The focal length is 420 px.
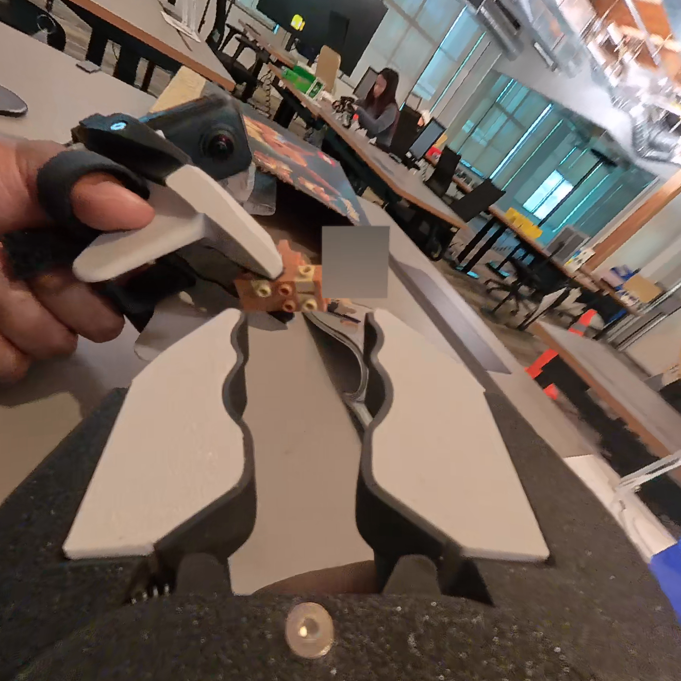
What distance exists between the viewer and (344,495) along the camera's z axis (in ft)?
0.885

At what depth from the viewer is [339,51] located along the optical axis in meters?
3.328

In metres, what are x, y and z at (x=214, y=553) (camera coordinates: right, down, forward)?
(-0.022, 0.037, 0.070)

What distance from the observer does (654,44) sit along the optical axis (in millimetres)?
4960

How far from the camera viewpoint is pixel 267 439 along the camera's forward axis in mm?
266

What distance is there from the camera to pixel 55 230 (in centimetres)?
16.1

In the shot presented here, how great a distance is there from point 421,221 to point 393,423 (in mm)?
2877

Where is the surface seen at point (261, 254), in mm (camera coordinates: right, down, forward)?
(-28, -29, 139)

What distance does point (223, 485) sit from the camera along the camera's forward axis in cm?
7.0

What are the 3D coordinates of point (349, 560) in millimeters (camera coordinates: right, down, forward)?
(3, 126, 236)

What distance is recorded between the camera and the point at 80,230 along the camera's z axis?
15.1 centimetres

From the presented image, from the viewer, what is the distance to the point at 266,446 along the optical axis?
0.260 meters

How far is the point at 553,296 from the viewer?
13.795 feet

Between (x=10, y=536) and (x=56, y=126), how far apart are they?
1.578 ft

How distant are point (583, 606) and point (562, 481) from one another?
0.022m
